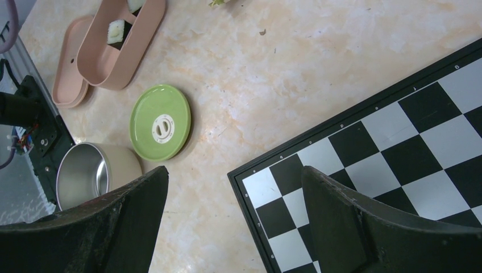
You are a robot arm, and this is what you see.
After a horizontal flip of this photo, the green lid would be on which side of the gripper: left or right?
right

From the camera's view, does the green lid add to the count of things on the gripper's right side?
no

